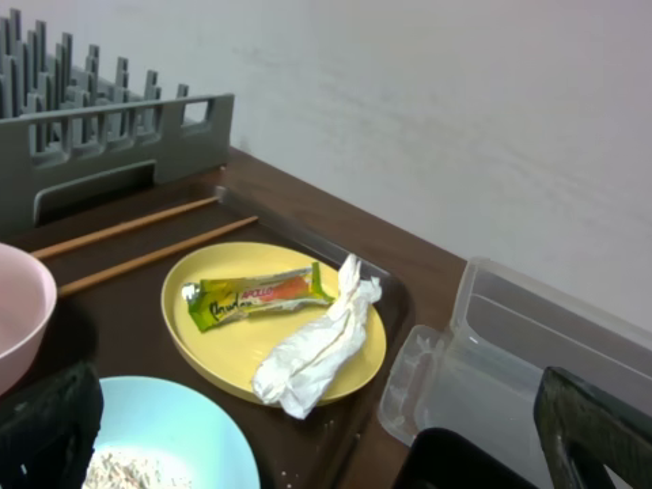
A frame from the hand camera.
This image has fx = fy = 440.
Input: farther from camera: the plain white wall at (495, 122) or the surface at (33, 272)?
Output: plain white wall at (495, 122)
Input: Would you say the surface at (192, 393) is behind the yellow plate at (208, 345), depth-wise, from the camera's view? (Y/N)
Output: N
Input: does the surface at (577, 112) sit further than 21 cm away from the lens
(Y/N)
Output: Y
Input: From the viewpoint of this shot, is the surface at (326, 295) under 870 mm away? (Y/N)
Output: Y
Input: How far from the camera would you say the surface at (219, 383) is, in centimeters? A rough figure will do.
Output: 29
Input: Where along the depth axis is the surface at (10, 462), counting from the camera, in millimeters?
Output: 68
